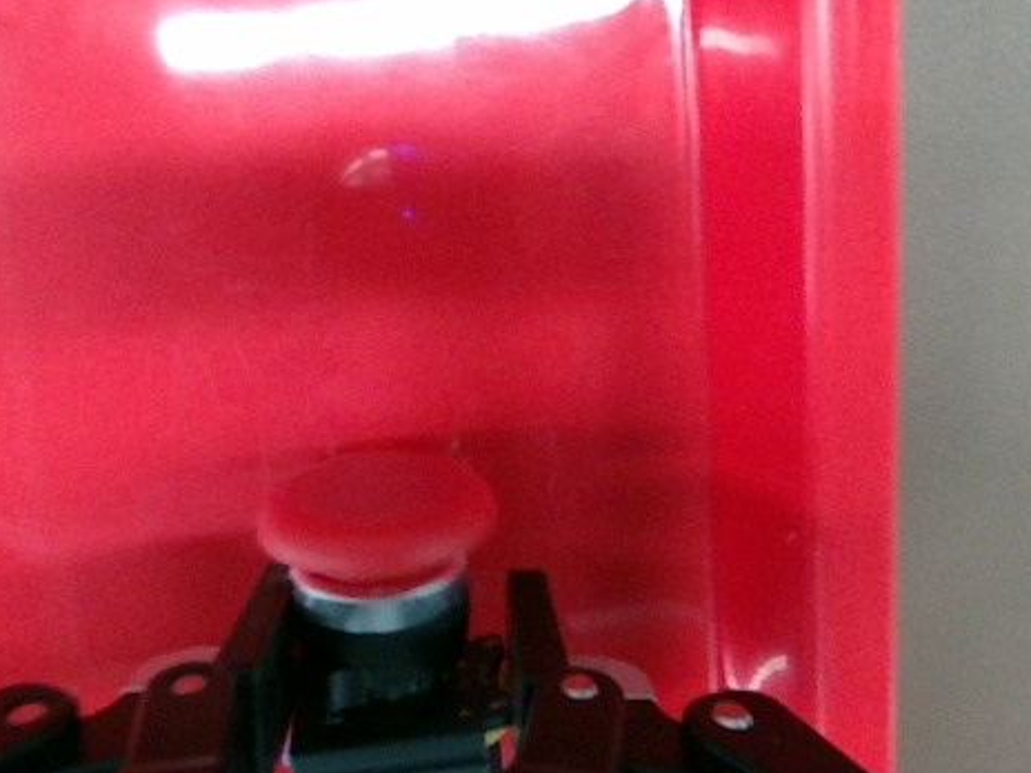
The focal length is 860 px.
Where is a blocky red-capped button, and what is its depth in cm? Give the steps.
Pixel: (378, 523)
Edges: (258, 531), (493, 514)
Size in the image = sqrt((493 - 258)^2 + (531 - 514)^2) = 236 px
True size: about 3.8 cm
Depth = focal length * true size / size in the image = 860 * 3.8 / 236 = 13.8 cm
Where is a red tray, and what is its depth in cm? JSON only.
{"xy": [232, 114], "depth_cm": 15.3}
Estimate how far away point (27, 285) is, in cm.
15.8
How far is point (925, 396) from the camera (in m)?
0.170
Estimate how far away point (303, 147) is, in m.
0.155
